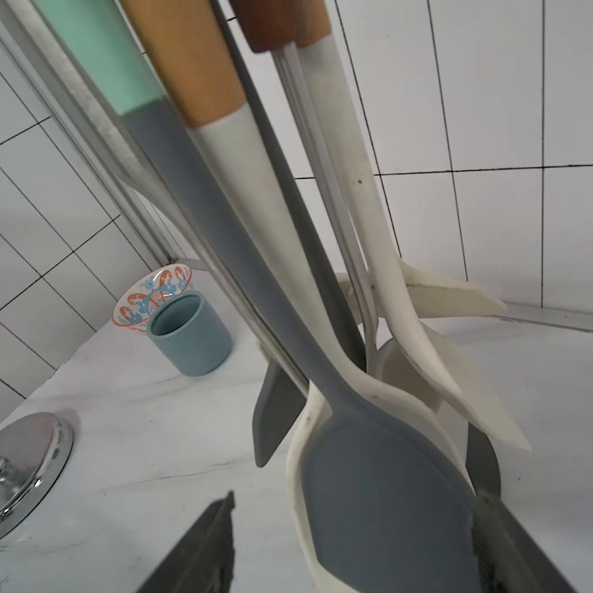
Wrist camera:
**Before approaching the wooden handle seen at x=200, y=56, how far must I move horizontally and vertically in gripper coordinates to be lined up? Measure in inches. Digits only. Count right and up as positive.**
[-1.4, 3.7]

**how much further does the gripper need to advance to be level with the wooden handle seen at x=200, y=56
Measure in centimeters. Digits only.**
4.2

